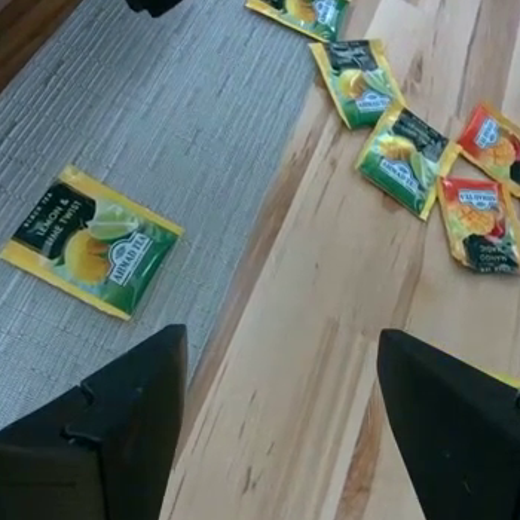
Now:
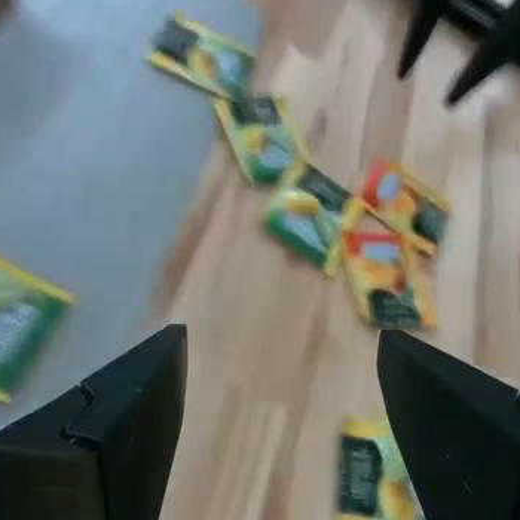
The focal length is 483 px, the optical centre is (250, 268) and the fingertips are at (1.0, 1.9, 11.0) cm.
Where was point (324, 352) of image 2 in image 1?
[419, 293]
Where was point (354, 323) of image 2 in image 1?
[449, 266]
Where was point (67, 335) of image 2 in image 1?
[179, 264]
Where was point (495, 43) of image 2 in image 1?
out of view
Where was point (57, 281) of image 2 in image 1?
[168, 215]
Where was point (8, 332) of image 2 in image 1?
[129, 258]
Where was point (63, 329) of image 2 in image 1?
[175, 258]
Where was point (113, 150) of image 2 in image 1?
[216, 93]
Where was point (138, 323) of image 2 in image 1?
[242, 256]
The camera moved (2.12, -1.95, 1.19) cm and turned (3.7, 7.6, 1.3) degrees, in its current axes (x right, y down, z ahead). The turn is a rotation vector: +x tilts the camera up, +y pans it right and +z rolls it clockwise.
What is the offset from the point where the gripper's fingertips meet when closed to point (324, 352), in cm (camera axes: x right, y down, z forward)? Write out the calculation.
In image 1: (419, 293)
Lens distortion: small
Corrected for the turn = (419, 293) rotated by (-3.7, -7.6, -1.3) degrees = (351, 320)
Parallax in y = 320 - 352 = -32 px
Pixels from centre = 320 - 268 = 52 px
Depth = (focal length * move down - pixels from centre * move ahead) / parallax = (483 * (-1.95) - 52 * 1.19) / (-32) = (-941.85 - 61.88) / (-32) = -1003.73 / (-32) = 31.4 cm
Right of the camera = (x - centre x) * depth / focal length = (324 - 250) * 31.4 / 483 = 4.8 cm
Down from the camera = (y - centre y) * depth / focal length = (352 - 268) * 31.4 / 483 = 5.5 cm
Offset = (right, down, depth) - fingertips = (4.8, 5.5, 31.4) - (1.0, 1.9, 11.0) = (3.8, 3.6, 20.4) cm
Would closing now pinch that exact spot? no
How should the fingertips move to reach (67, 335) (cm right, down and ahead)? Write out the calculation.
In image 1: (179, 264)
Lens distortion: small
Corrected for the turn = (179, 264) rotated by (-3.7, -7.6, -1.3) degrees = (112, 298)
Parallax in x = 112 - 67 = 45 px
Pixels from centre = 112 - 250 = -138 px
Depth = (focal length * move right - pixels from centre * move ahead) / parallax = (483 * 2.12 - (-138) * 1.19) / 45 = (1023.96 - (-164.22)) / 45 = 1188.18 / 45 = 26.4 cm
Right of the camera = (x - centre x) * depth / focal length = (67 - 250) * 26.4 / 483 = -10.0 cm
Down from the camera = (y - centre y) * depth / focal length = (335 - 268) * 26.4 / 483 = 3.7 cm
Offset = (right, down, depth) - fingertips = (-10.0, 3.7, 26.4) - (1.0, 1.9, 11.0) = (-11.0, 1.8, 15.4) cm
Would closing now pinch that exact spot? no
